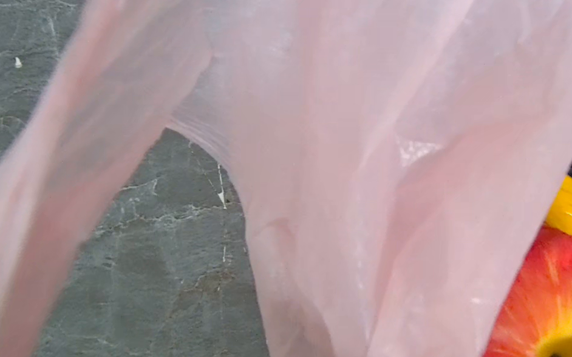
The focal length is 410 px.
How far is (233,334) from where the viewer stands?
0.158m

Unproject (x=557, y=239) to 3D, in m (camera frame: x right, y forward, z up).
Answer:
(0.066, 0.086, -0.014)

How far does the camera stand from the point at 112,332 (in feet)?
0.550

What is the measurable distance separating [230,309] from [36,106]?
0.109 metres

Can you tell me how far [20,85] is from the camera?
0.201 m

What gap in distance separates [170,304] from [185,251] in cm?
1.9

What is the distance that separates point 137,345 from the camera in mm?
164

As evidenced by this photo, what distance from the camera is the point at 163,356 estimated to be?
0.161 meters

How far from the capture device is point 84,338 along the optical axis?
0.169 metres

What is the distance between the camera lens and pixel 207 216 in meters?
0.171

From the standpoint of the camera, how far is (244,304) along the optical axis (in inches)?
6.29

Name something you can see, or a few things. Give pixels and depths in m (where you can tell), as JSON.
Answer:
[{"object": "red apple", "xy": [558, 344], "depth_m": 0.081}, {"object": "pink plastic bag", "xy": [382, 105]}]

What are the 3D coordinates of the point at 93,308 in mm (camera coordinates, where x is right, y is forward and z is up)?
(-67, 171, -45)

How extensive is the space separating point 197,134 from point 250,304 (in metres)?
0.066
